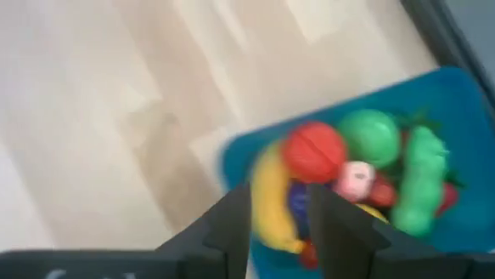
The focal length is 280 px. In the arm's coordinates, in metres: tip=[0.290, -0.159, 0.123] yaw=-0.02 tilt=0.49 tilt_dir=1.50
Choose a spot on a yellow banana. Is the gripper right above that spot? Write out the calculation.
Yellow banana: at (274, 225)
Going straight down, the gripper lands at: (265, 193)
Error right in the image ≈ 0.007 m
Error up in the image ≈ -0.024 m
Image right, in the arm's axes = (cos(yaw), sin(yaw)) = (cos(-0.02), sin(-0.02)) = (1.000, -0.020)
Image up, in the arm's axes = (-sin(yaw), cos(yaw)) = (0.020, 1.000)
Move = error right × image right + error up × image up = 0.007 × (1.000, -0.020) + (-0.024) × (0.020, 1.000) = (0.007, -0.024) m
Target = tip + move = (0.290, -0.159) + (0.007, -0.024) = (0.297, -0.183) m
Distance to move = √(0.007² + (-0.024)²) = 0.025 m
Lined up (within 0.02 m)? 0.025 ≥ 0.02, so no
